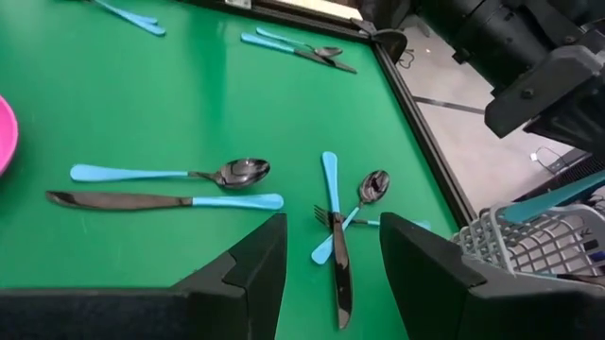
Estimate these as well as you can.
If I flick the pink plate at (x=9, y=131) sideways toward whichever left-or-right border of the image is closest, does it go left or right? left
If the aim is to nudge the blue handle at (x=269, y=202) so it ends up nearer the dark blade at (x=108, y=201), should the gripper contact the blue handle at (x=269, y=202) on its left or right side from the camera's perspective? right
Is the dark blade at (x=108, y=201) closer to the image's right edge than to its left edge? no
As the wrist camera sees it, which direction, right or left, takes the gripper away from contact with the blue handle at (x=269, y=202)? right
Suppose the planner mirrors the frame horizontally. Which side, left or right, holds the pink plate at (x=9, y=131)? right
